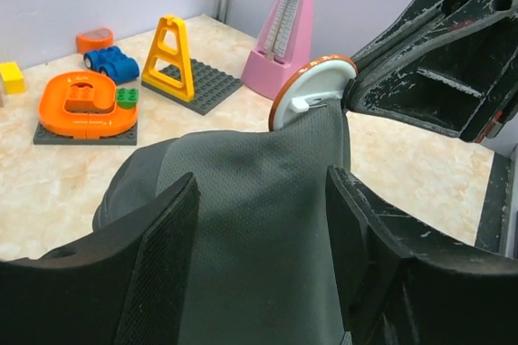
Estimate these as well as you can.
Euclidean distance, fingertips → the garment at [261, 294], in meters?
roughly 0.046 meters
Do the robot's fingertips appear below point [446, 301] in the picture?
no
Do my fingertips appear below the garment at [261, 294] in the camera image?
no
